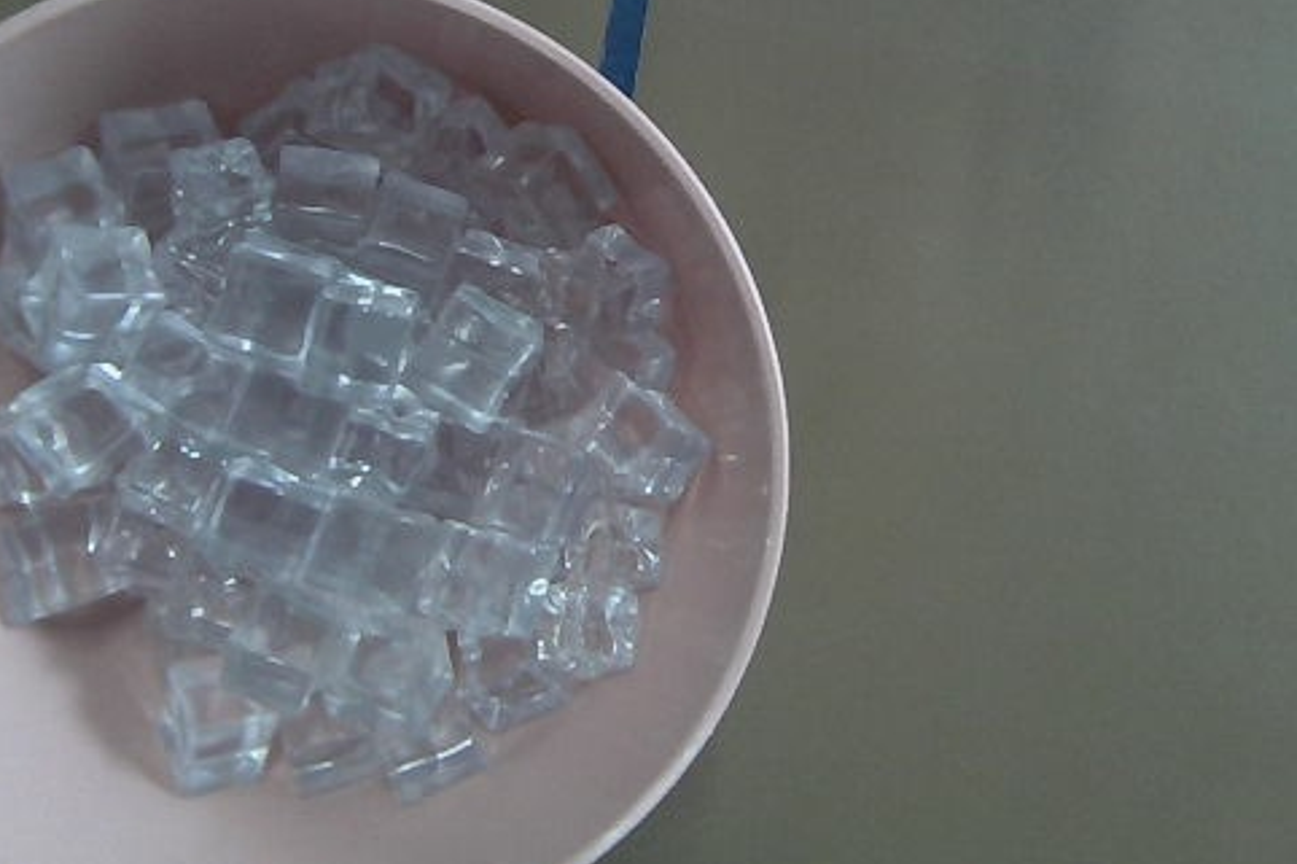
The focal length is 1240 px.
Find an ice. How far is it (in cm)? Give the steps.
Position in the image: (213, 730)
Endpoints: (217, 663), (217, 787)
Size in pixels = 787 − 663 = 124 px
True size ≈ 2.9 cm
Depth = focal length × true size / size in pixels = 1240 × 2.9 / 124 = 29.0 cm
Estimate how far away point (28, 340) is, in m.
0.29
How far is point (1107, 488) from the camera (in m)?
0.35
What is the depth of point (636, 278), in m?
0.30
